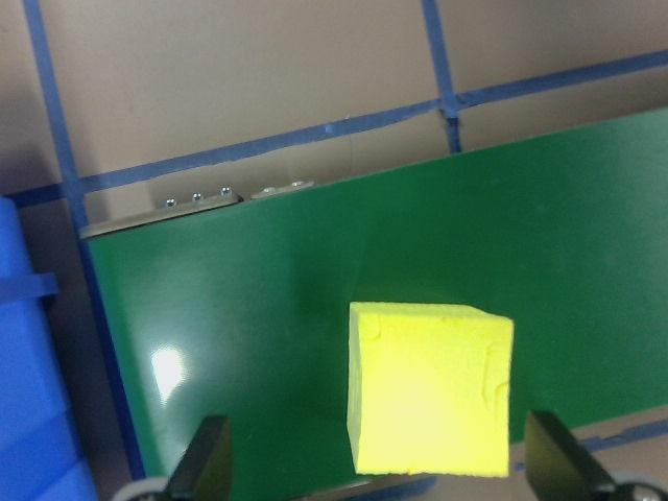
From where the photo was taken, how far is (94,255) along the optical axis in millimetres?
242

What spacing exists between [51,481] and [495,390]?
0.25 m

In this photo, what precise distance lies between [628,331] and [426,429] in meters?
0.13

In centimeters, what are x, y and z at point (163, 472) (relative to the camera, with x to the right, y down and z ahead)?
(-8.9, 11.2, 24.4)

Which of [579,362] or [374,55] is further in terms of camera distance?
[374,55]

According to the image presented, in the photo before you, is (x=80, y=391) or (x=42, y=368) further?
(x=80, y=391)

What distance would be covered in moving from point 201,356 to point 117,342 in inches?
1.73

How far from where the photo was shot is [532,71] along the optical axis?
30.6 cm

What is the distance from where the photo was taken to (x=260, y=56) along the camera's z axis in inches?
12.00

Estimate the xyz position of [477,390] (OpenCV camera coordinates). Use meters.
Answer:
(0.052, 0.053, 0.182)

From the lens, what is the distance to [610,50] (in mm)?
306

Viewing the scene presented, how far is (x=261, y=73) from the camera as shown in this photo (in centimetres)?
30.5

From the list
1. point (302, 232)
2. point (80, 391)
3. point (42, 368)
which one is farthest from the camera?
point (80, 391)

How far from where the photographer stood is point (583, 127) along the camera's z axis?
0.789ft

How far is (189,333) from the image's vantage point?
0.24 m

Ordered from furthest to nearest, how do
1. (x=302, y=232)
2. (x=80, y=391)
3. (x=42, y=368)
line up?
(x=80, y=391) > (x=42, y=368) > (x=302, y=232)

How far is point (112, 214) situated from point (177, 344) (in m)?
0.12

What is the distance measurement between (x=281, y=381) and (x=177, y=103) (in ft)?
0.61

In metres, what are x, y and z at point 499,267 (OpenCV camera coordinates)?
(0.081, 0.008, 0.242)

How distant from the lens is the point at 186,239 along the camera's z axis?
0.790 ft

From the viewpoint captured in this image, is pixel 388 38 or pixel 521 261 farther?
pixel 388 38

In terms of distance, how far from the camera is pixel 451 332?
184 millimetres

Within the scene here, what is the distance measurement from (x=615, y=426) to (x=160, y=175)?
1.099 feet
